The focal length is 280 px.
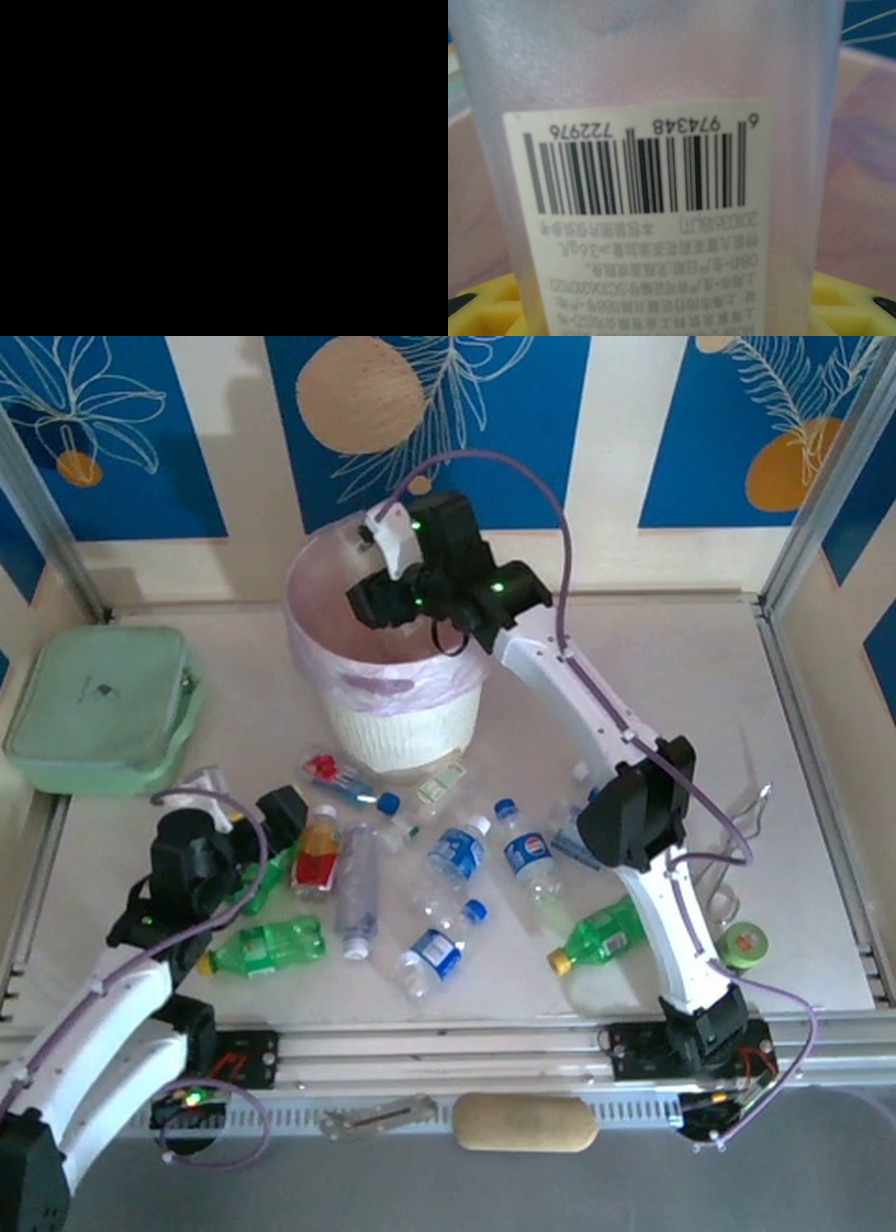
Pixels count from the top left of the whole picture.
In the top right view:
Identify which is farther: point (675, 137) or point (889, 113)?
point (889, 113)

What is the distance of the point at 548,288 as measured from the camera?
5.4cm

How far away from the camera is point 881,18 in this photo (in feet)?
0.776

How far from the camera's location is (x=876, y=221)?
5.96 inches

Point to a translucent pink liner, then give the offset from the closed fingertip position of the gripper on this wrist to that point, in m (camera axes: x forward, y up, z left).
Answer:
(868, 140), offset (0.036, 0.047, -0.093)

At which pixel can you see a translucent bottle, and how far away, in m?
(659, 176), 0.049 m

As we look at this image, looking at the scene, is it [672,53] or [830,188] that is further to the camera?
[830,188]

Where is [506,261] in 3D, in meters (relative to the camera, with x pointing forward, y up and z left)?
(0.151, -0.052, 0.091)

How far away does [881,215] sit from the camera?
14.7 centimetres

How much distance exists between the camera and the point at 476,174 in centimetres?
11.9

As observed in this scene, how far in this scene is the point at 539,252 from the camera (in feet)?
0.173

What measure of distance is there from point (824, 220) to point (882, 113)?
88 mm

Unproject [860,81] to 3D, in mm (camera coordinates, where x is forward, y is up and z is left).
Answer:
(117, 37, -81)

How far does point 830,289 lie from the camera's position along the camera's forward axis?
0.228ft

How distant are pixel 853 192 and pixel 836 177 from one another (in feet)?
0.040

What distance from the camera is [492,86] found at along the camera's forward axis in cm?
5.0

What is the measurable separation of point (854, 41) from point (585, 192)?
12.21 inches

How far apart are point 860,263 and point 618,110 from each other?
196 millimetres

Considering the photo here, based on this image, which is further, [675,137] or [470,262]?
[470,262]
